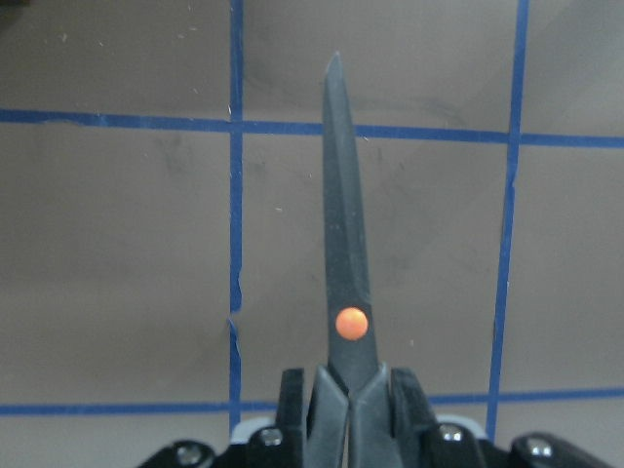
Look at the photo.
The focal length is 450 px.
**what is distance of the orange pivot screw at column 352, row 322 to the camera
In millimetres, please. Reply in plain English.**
The range from the camera to the orange pivot screw at column 352, row 322 is 145 millimetres.

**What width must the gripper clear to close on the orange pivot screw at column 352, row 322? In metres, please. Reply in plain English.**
To fit around the orange pivot screw at column 352, row 322, the fingers should spread 0.01 metres.

